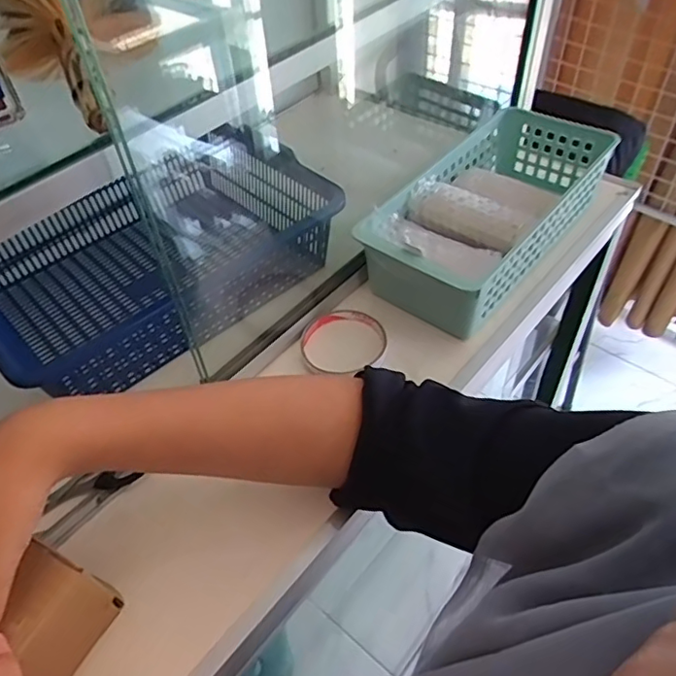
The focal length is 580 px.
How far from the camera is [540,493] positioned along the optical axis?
0.970 feet

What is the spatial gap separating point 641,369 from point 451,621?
1.807m

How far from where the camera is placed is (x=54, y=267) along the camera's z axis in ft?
2.129

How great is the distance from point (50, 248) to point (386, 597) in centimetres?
105.3

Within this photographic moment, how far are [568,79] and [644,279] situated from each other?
66.1 centimetres

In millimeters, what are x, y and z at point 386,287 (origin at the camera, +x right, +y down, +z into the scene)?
(47, -48, 557)

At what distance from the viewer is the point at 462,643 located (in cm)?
29.4

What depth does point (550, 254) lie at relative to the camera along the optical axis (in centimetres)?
63.3

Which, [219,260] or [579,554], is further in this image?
[219,260]

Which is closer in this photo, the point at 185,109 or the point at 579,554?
the point at 579,554

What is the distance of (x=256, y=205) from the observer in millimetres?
687

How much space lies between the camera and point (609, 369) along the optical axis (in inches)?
75.04

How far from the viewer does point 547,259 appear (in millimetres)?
631

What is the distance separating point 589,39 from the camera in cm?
178.1

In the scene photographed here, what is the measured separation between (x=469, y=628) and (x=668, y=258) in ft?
5.679

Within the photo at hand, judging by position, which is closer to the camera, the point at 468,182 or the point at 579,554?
the point at 579,554

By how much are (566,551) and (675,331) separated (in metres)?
1.934

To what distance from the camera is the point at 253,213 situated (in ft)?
2.293

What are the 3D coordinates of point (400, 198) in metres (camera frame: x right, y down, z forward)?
(0.064, -0.141, 0.584)

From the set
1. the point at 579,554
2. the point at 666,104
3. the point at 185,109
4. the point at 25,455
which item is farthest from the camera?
the point at 666,104

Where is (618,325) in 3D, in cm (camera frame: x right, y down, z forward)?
(94.9, -4.1, 195.1)

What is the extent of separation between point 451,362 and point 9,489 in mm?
385

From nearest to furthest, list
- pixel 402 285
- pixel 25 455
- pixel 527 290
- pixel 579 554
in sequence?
pixel 579 554, pixel 25 455, pixel 402 285, pixel 527 290
